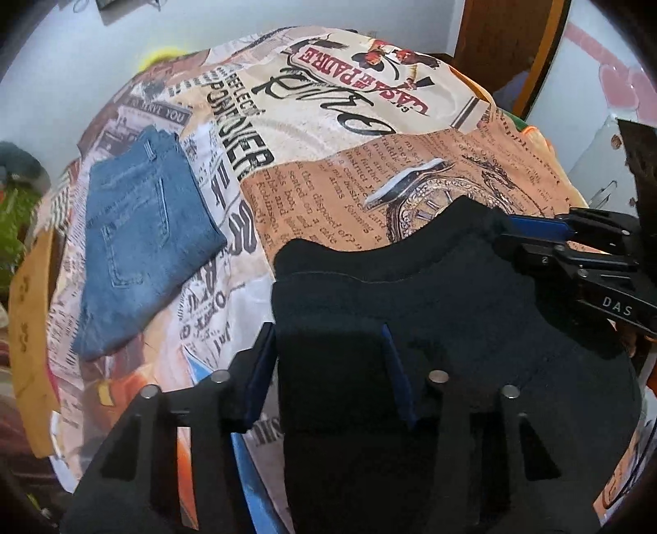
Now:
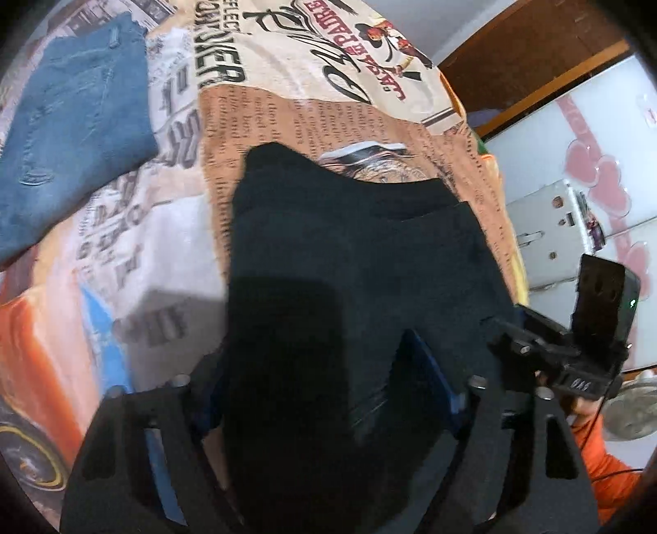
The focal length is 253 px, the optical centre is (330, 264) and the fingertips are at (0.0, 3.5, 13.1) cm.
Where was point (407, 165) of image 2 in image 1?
[447, 179]
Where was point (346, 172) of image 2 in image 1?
[391, 210]
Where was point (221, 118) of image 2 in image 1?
[266, 202]
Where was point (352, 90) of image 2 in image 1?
[371, 127]
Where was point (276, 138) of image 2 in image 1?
[319, 202]
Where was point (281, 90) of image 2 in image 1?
[309, 155]
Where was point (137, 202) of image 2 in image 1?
[219, 289]
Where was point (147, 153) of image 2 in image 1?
[216, 245]
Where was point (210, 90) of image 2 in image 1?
[248, 180]
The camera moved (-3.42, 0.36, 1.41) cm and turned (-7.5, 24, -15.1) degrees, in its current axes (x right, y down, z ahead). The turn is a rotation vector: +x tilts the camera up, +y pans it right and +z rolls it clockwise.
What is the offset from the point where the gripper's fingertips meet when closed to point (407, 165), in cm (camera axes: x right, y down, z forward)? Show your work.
Same point in image 1: (447, 179)
Lens distortion: too large to triangulate
Depth by eye: about 22.7 cm
Right of the camera: about 7.7 cm
Down from the camera: about -9.8 cm
From the fingertips = (right, down, depth) - fingertips = (7.7, -9.8, 22.7) - (0.0, 3.5, 13.1) = (7.7, -13.3, 9.6) cm
Between the fingers? no
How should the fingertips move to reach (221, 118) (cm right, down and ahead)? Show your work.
Same point in image 1: (266, 202)
Lens distortion: too large to triangulate
Depth by eye: about 14.5 cm
Right of the camera: about -7.6 cm
Down from the camera: about -10.3 cm
From the fingertips = (right, down, depth) - fingertips = (-7.6, -10.3, 14.5) - (0.0, 3.5, 13.1) = (-7.6, -13.8, 1.4) cm
Between the fingers? no
